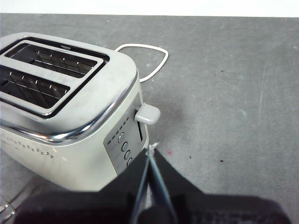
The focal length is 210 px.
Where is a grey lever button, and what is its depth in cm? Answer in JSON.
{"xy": [147, 114], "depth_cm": 27.6}
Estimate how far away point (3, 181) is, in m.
0.37
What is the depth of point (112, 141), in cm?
24.6
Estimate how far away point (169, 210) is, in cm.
7.6
